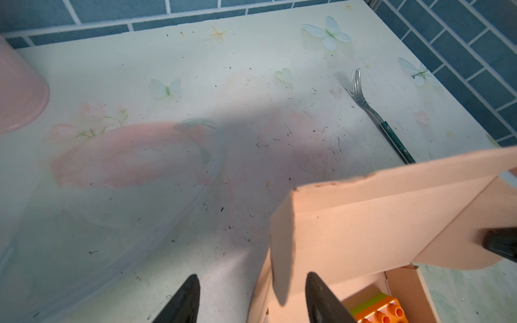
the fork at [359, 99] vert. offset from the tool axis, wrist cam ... 0.056 meters up
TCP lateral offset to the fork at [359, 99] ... 0.212 meters right
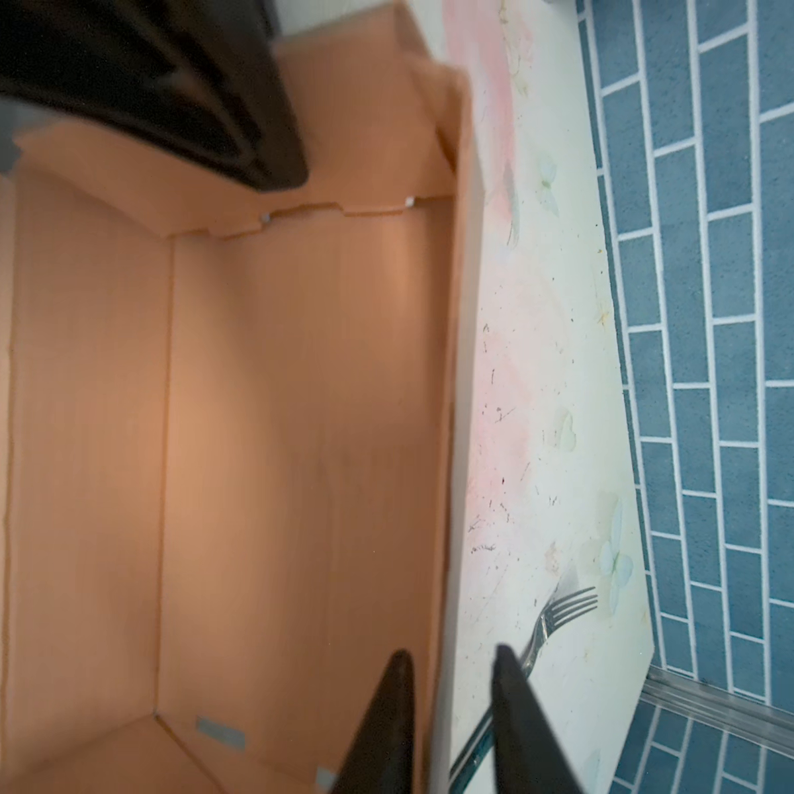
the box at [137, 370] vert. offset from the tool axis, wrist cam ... 0.036 meters up
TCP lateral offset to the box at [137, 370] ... 0.095 meters left
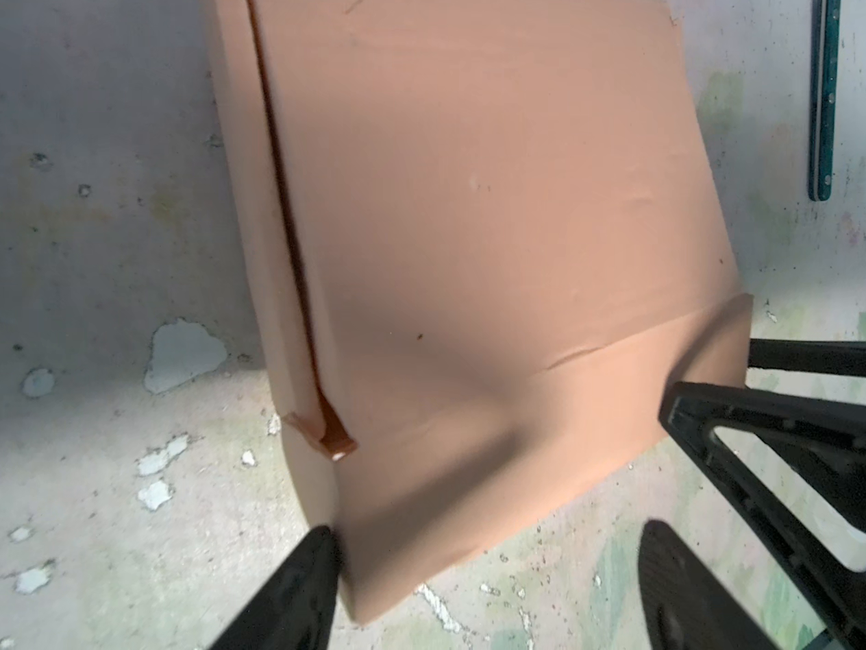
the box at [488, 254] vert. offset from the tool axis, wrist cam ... 0.040 meters up
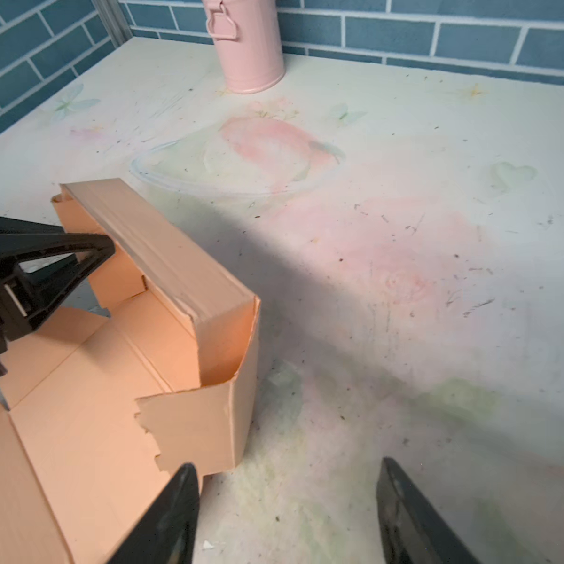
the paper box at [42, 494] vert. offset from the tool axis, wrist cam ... 0.132 meters down
